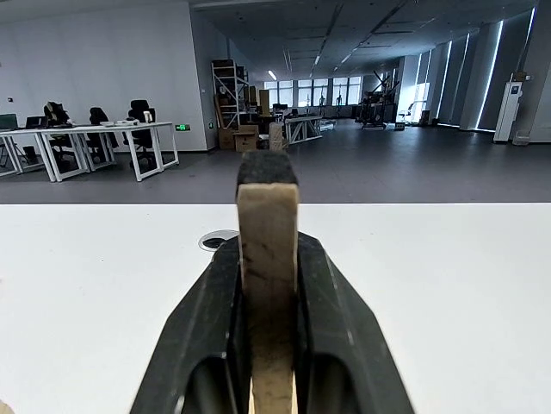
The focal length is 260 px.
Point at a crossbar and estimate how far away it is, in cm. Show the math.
Location: (268, 225)
Edges: (241, 282), (297, 282)
Apparent size = 297 − 241 = 56 px
Physical size ≈ 1.3 cm
Distance = focal length × physical size / apparent size = 260 × 1.3 / 56 = 6.0 cm
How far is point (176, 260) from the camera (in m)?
0.260
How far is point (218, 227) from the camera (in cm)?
31.7
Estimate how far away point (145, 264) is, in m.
0.256
